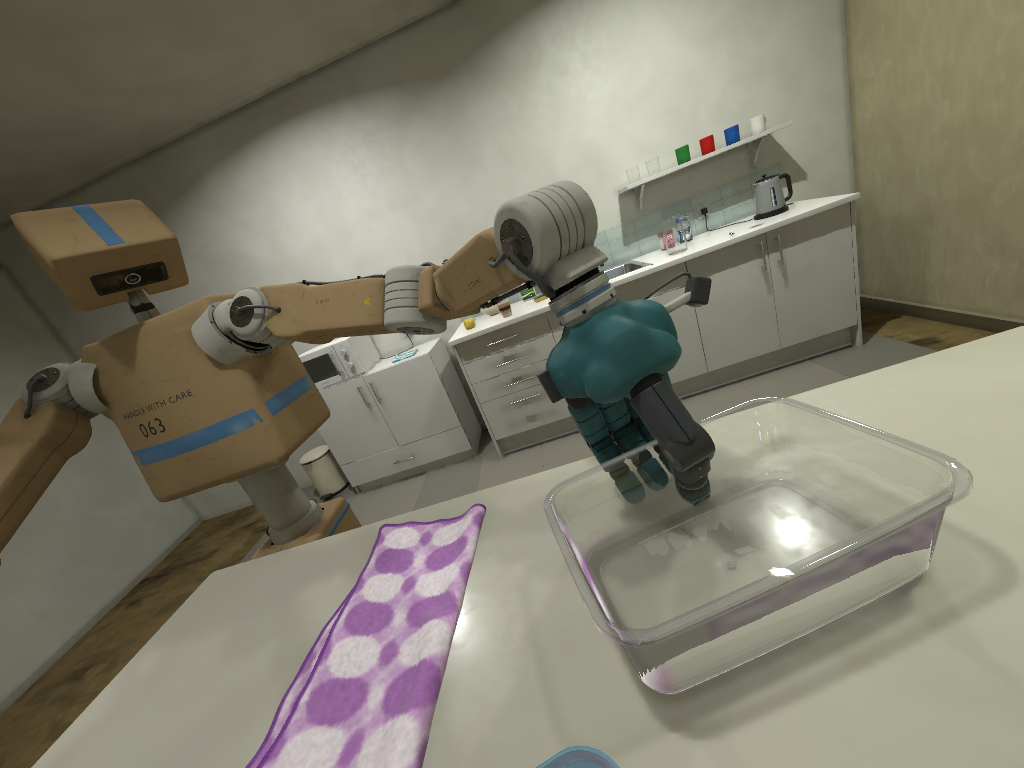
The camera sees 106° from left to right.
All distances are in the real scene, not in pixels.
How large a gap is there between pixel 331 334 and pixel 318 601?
432 millimetres

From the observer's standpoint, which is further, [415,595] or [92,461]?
[92,461]

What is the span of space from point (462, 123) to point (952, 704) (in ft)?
9.914

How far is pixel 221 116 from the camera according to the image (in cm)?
252.3

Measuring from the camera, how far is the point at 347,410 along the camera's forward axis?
9.019 feet

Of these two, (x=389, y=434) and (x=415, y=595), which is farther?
(x=389, y=434)

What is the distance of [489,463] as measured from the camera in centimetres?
272.2

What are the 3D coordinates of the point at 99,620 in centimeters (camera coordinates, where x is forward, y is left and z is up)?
(267.4, 285.5, -163.7)

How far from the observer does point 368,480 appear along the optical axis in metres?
2.951

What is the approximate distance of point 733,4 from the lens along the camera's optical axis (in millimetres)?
2283

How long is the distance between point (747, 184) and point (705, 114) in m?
0.533

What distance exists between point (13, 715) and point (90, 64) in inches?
131.85

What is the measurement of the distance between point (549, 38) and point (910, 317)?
2885 mm

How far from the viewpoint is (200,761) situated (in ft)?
1.137

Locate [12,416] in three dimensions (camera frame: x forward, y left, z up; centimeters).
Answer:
(74.6, 96.4, -6.3)

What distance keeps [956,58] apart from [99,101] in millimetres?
4265

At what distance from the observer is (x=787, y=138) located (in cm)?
251.4

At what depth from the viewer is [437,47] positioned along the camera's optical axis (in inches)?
93.66

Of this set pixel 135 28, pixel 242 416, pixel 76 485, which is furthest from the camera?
pixel 76 485

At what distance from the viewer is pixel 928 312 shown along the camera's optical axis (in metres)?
2.382

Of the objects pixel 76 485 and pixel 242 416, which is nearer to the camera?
pixel 242 416

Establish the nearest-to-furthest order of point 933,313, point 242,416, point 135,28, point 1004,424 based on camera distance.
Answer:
point 1004,424 → point 242,416 → point 135,28 → point 933,313

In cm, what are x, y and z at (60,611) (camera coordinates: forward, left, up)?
(250.8, 293.1, -147.7)
